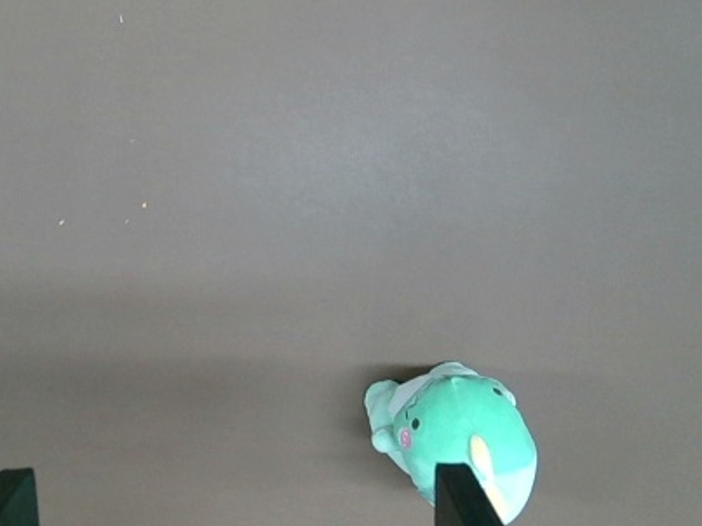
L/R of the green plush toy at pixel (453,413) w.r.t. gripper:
right
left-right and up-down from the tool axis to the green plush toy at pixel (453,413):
141 millimeters to the right and 112 millimeters down
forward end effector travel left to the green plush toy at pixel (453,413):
322 millimeters
